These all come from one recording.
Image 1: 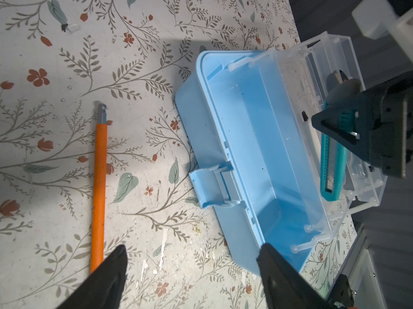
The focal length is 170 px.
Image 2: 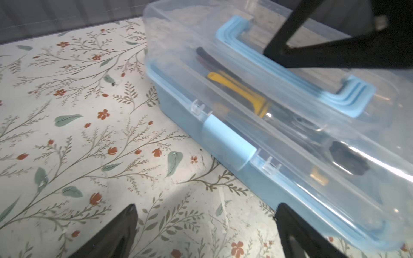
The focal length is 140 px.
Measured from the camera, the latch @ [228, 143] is 12.4 cm away.
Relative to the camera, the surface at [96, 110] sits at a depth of 21.6 cm.
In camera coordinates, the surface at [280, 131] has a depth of 11.9 cm.
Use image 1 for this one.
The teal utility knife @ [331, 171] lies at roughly 23.9 cm from the camera.
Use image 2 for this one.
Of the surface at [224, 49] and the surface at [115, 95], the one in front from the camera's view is the surface at [224, 49].
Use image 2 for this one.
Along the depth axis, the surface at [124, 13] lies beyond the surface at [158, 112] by 15.5 cm.
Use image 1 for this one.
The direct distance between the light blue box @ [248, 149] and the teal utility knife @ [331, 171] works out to 11.7 cm.
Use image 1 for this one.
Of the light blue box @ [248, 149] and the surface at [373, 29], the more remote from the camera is the light blue box @ [248, 149].
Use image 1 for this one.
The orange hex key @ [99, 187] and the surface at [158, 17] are 22.7 cm apart.
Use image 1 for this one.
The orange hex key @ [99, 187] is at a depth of 16.1 cm.
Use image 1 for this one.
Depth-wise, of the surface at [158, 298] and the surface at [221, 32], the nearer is the surface at [158, 298].
